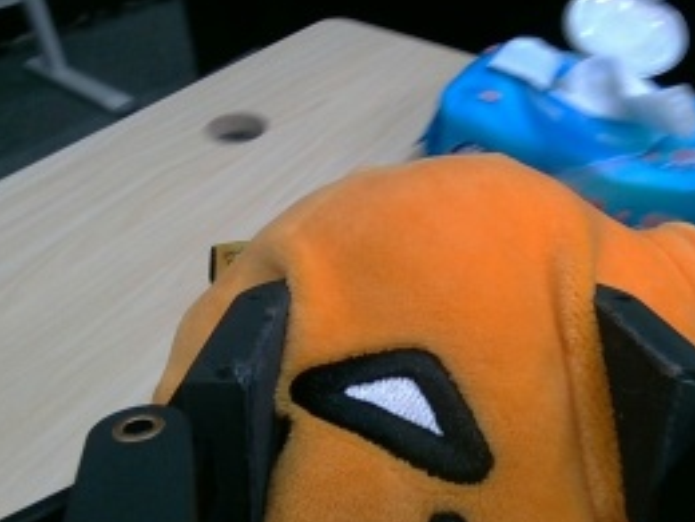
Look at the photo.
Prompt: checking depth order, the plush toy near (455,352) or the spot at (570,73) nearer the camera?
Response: The plush toy near (455,352) is closer.

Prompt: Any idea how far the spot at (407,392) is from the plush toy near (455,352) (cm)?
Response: About 0.9 cm.

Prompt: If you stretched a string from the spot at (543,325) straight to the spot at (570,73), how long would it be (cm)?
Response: Looks like 36.1 cm.

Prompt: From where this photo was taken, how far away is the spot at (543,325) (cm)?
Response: It's about 8.5 cm away.

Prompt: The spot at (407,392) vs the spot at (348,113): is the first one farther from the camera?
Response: No

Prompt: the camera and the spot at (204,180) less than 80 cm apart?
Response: Yes

